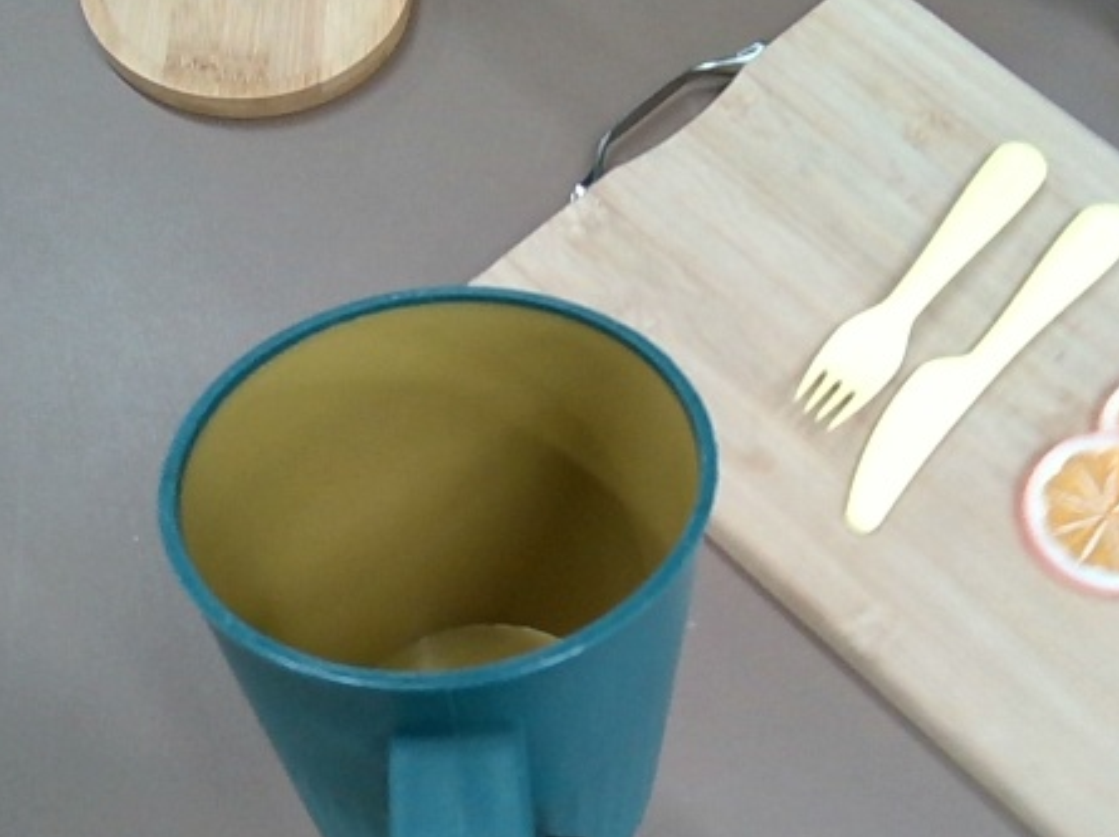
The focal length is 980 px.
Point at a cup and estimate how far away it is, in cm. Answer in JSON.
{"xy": [436, 498], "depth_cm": 19.4}
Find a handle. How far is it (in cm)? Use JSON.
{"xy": [1012, 172], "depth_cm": 37.5}
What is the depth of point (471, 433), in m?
0.183
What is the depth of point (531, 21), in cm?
41.8
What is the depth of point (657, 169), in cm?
37.5
